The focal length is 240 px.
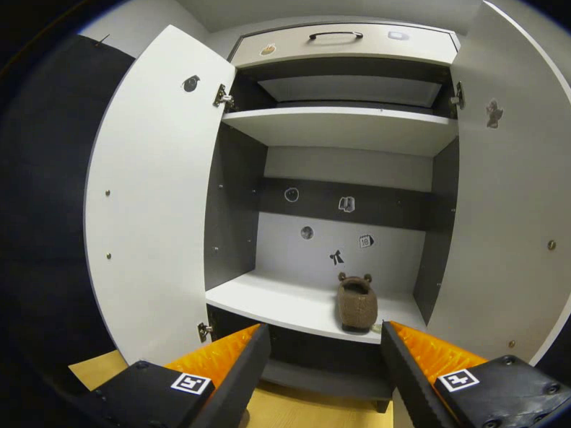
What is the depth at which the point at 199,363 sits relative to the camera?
0.294 feet

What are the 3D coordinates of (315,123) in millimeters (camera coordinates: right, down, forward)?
(57, -220, 458)

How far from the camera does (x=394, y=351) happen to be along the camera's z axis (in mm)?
97

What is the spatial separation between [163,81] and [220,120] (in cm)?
18.8

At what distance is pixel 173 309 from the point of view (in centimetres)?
38.8

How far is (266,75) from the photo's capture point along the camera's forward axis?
494 millimetres

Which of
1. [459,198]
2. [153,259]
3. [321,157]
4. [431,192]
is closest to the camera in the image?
[459,198]

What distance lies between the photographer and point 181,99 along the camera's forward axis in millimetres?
346

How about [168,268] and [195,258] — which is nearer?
[168,268]

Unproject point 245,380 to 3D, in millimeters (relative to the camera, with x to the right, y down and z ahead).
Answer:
(-25, 94, 86)

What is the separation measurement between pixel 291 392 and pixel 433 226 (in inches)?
24.65

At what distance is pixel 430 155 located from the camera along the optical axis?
52.0 cm

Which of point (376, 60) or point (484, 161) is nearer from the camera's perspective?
point (484, 161)

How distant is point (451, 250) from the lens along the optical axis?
11.29 inches

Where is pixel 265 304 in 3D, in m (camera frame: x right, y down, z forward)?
(-0.051, 0.225, 0.472)

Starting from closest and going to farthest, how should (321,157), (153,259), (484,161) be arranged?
(484,161), (153,259), (321,157)

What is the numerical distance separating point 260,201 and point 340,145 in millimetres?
312

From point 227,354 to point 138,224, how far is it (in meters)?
0.31

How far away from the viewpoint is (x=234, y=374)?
3.23 inches

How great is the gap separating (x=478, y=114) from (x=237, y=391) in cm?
39.6

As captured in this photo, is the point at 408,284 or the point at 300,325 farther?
the point at 408,284

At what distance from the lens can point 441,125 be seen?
32.3cm

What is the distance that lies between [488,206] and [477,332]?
0.544 ft
